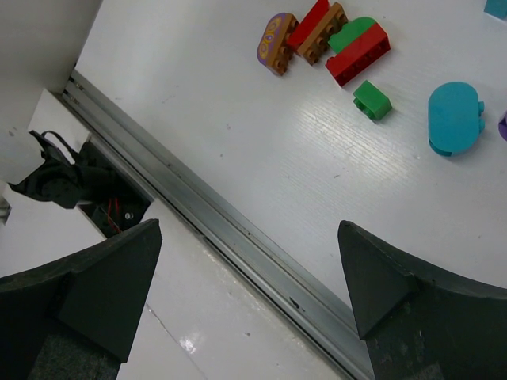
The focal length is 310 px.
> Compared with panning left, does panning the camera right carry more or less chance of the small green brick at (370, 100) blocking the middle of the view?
more
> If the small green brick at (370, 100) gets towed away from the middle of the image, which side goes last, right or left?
left
